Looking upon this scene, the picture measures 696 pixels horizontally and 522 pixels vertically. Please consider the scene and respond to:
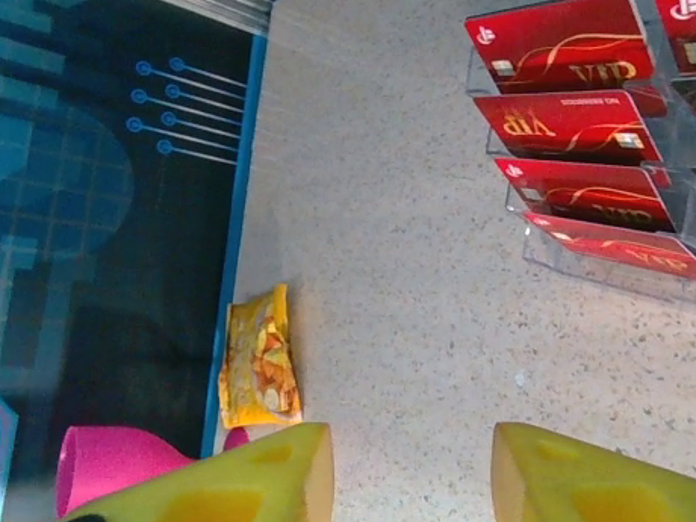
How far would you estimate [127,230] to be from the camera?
740 mm

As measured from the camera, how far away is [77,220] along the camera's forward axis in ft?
2.331

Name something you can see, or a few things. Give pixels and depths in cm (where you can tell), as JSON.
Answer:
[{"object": "clear plastic tray", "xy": [605, 270]}, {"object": "snack packet", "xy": [257, 356], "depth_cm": 58.8}]

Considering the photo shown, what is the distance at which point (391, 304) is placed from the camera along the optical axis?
466mm

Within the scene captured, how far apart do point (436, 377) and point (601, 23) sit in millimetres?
267

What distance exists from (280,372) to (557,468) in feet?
1.672

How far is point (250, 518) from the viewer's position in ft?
0.231

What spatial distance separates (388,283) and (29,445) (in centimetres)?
46.9

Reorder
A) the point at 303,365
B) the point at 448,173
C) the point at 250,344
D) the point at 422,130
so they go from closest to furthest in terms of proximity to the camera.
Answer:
the point at 448,173 → the point at 422,130 → the point at 303,365 → the point at 250,344

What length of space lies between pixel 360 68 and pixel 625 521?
531mm

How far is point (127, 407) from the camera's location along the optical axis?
74.0cm

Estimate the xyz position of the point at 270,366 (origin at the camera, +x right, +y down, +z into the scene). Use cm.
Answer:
(-7.3, 10.0, 57.6)

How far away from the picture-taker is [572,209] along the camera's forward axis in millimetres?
282

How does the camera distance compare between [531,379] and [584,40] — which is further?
[531,379]

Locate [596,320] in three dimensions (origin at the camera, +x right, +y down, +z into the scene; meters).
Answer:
(0.134, 0.032, 0.310)

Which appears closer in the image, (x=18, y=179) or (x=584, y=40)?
(x=584, y=40)

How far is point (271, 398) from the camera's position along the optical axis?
571 millimetres

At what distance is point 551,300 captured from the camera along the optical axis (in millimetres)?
337
